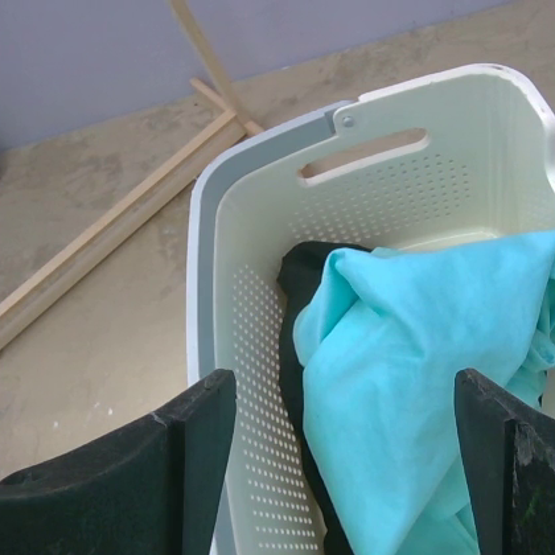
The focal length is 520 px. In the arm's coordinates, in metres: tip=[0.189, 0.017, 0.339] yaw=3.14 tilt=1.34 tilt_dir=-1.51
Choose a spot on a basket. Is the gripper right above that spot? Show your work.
Basket: pixel (479, 177)
Going straight down, the gripper lands at: (436, 483)
Offset right in the image ~ 0.054 m
Offset up in the image ~ 0.262 m
Image right, in the arm's axes = (cos(yaw), sin(yaw)) = (cos(3.14), sin(3.14)) = (-1.000, 0.002)
Image up, in the arm's axes = (-sin(yaw), cos(yaw)) = (-0.002, -1.000)
Move = offset right * image right + offset up * image up = 0.054 * (-1.000, 0.002) + 0.262 * (-0.002, -1.000) = (-0.055, -0.262) m
Target = tip + move = (0.189, 0.017) + (-0.055, -0.262) = (0.134, -0.245) m
Length of the move = sqrt((-0.055)**2 + (-0.262)**2) = 0.268 m
Lined up (within 0.02 m)? 0.268 >= 0.02, so no
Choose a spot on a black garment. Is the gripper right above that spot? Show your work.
Black garment: pixel (300, 276)
Going straight down, the gripper lands at: (436, 483)
Offset right in the image ~ -0.114 m
Offset up in the image ~ 0.194 m
Image right, in the arm's axes = (cos(yaw), sin(yaw)) = (cos(3.14), sin(3.14)) = (-1.000, 0.002)
Image up, in the arm's axes = (-sin(yaw), cos(yaw)) = (-0.002, -1.000)
Move = offset right * image right + offset up * image up = -0.114 * (-1.000, 0.002) + 0.194 * (-0.002, -1.000) = (0.114, -0.194) m
Target = tip + move = (0.189, 0.017) + (0.114, -0.194) = (0.303, -0.177) m
Length of the move = sqrt(0.114**2 + (-0.194)**2) = 0.225 m
Lined up (within 0.02 m)? 0.225 >= 0.02, so no
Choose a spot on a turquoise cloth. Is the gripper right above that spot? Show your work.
Turquoise cloth: pixel (394, 320)
Going straight down, the gripper lands at: (436, 483)
Offset right in the image ~ -0.015 m
Offset up in the image ~ 0.100 m
Image right, in the arm's axes = (cos(yaw), sin(yaw)) = (cos(3.14), sin(3.14)) = (-1.000, 0.002)
Image up, in the arm's axes = (-sin(yaw), cos(yaw)) = (-0.002, -1.000)
Move = offset right * image right + offset up * image up = -0.015 * (-1.000, 0.002) + 0.100 * (-0.002, -1.000) = (0.015, -0.100) m
Target = tip + move = (0.189, 0.017) + (0.015, -0.100) = (0.204, -0.083) m
Length of the move = sqrt(0.015**2 + (-0.100)**2) = 0.101 m
Lined up (within 0.02 m)? 0.101 >= 0.02, so no
